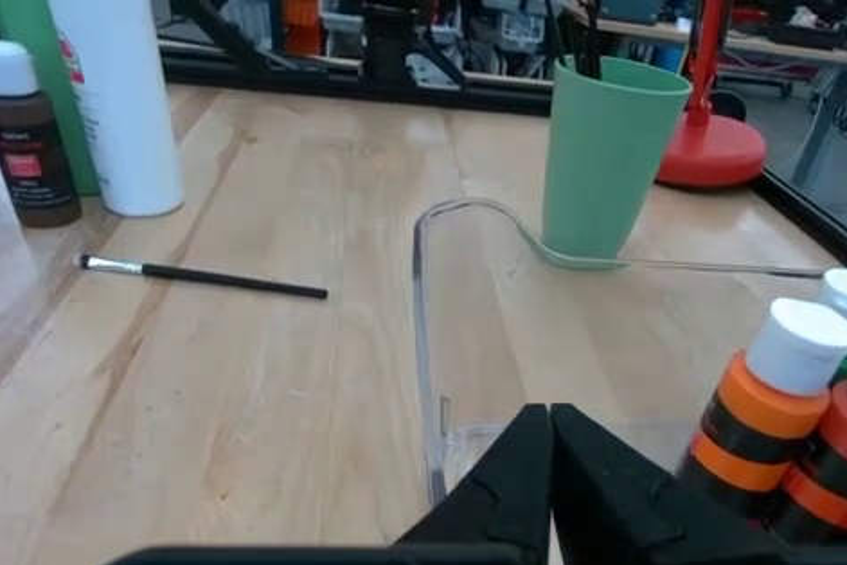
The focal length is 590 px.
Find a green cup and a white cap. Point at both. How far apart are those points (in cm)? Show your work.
Green cup: at (614, 114), depth ≈ 34.1 cm
White cap: at (804, 339), depth ≈ 17.9 cm
Offset across the image ≈ 13.1 cm
Depth offset = 34.1 − 17.9 = 16.2 cm
Straight-line distance = √(offset across the image² + depth offset²) = √(13.1² + 16.2²) = 20.8 cm
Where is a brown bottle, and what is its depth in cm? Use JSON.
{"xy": [17, 114], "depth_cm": 31.7}
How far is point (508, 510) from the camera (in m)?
0.07
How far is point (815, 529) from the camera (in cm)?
20.2
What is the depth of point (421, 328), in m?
0.33
